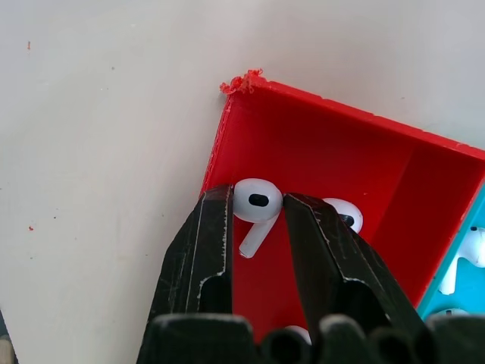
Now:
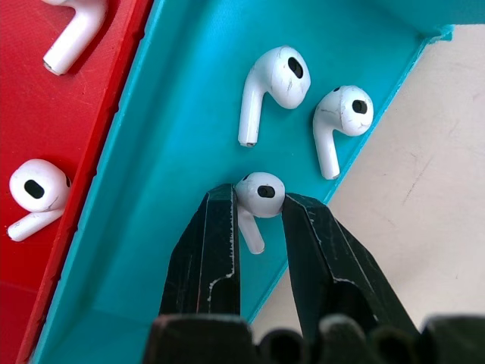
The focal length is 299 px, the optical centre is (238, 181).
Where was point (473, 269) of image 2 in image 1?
out of view
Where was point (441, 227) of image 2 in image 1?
out of view
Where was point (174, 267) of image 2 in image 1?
on the gripper
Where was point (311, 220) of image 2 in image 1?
on the gripper
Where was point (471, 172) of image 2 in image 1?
out of view
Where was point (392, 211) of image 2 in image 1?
out of view
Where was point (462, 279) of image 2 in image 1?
out of view
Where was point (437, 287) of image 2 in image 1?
out of view
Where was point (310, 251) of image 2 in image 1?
on the gripper
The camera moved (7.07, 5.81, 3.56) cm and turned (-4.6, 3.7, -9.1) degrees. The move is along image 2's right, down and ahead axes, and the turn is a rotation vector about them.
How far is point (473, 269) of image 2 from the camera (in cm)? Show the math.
Match in image 1: out of view, so can't triangulate
Depth ≈ 14.2 cm
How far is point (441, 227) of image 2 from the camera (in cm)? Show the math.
Match in image 1: out of view, so can't triangulate
Depth ≈ 13.2 cm
